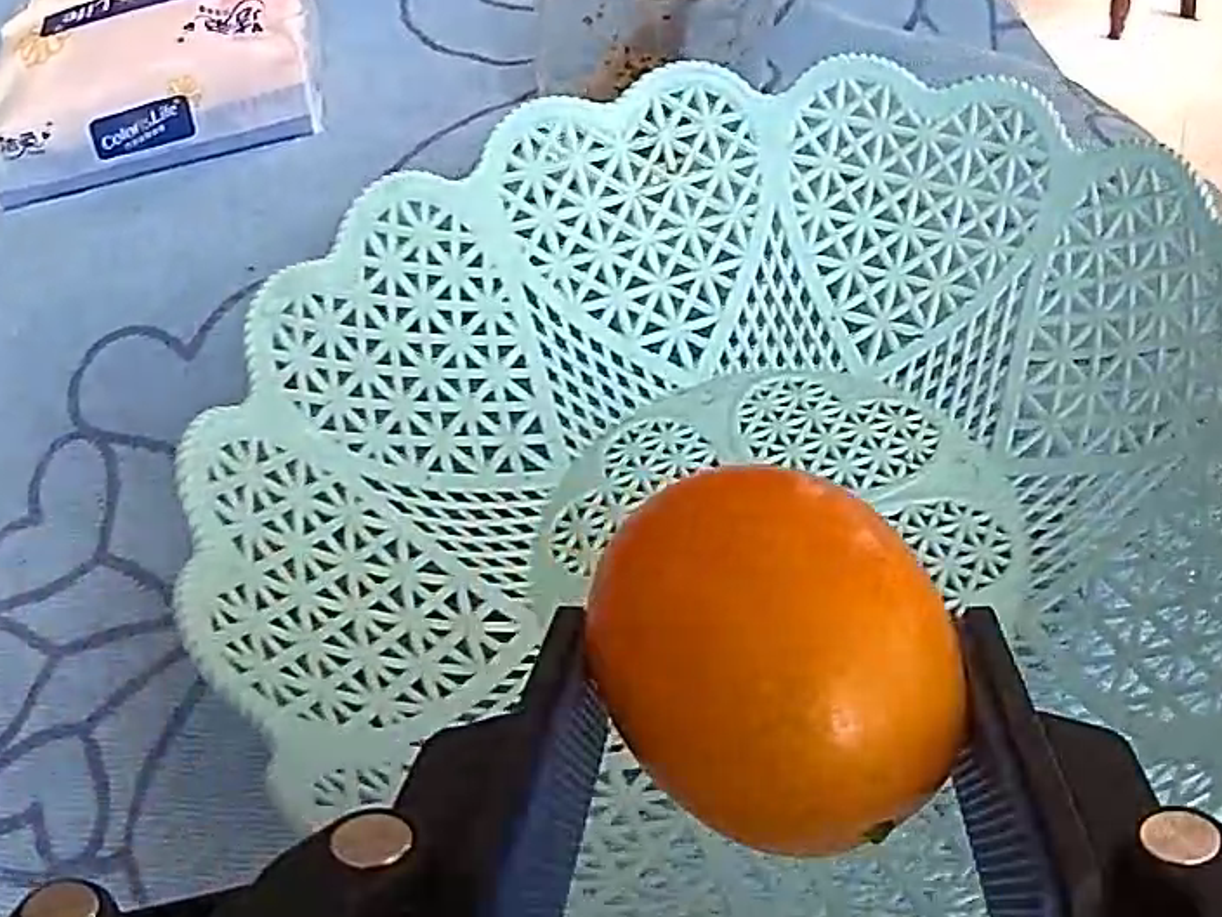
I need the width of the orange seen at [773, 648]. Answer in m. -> 0.035 m.
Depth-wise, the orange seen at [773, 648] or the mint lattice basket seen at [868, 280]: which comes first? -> The orange.
